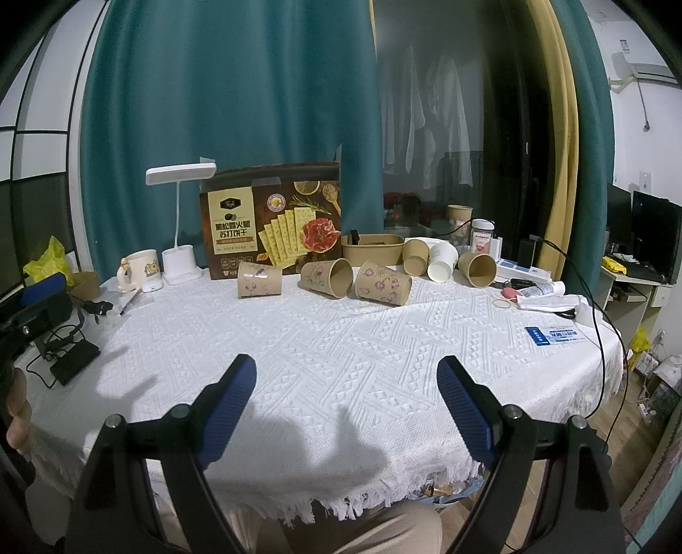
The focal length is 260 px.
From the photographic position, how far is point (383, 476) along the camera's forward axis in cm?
18.8

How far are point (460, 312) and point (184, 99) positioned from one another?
0.846 m

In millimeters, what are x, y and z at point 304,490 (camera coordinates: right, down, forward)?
(-35, 179, 174)

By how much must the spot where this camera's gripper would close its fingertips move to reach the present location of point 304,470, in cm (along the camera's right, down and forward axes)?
(-3.5, 12.3, 5.4)

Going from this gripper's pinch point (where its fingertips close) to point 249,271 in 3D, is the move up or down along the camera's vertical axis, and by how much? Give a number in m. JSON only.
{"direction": "up", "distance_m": 0.062}

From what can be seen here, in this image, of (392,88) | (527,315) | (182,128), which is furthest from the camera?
(392,88)

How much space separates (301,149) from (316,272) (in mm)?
384

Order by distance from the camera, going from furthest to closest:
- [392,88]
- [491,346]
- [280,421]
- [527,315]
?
[392,88]
[527,315]
[491,346]
[280,421]

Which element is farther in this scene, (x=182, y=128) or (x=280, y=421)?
(x=182, y=128)

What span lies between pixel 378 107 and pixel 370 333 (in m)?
0.543

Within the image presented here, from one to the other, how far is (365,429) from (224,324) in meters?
0.293

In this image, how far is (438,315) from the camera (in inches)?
16.47

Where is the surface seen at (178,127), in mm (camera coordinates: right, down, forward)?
(-453, -432, 508)

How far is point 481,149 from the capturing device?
1093 millimetres

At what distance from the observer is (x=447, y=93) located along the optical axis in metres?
1.135

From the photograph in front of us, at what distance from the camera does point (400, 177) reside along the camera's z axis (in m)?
1.232

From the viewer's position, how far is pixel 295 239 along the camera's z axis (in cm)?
58.6

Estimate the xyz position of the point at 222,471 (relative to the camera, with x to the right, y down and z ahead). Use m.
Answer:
(-0.108, 0.166, 0.170)

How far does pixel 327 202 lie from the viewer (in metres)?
0.567

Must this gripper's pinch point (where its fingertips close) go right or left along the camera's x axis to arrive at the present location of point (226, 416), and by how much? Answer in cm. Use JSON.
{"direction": "left", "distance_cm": 4.3}

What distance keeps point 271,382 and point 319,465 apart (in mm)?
124

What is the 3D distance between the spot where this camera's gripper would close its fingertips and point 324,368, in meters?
0.196

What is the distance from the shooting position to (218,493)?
0.154 m

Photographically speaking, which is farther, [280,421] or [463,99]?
[463,99]

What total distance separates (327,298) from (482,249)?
448 millimetres

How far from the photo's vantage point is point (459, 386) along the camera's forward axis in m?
0.088
